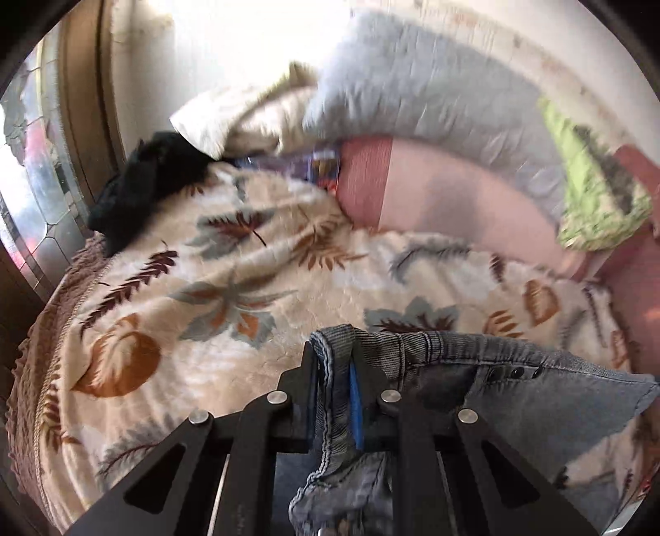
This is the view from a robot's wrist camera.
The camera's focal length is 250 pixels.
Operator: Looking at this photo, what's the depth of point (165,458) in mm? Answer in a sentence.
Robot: Point (165,458) lies at roughly 44 mm from the camera.
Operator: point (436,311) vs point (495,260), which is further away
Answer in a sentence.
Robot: For point (436,311) versus point (495,260), the deeper object is point (495,260).
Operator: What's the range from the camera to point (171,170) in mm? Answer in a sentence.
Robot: The z-distance from the camera to point (171,170) is 414 mm.
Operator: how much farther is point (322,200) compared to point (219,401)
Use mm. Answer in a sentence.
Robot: The depth gap between point (219,401) and the farther point (322,200) is 246 mm.
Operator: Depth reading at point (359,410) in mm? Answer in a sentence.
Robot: The estimated depth of point (359,410) from the camera is 72 mm.
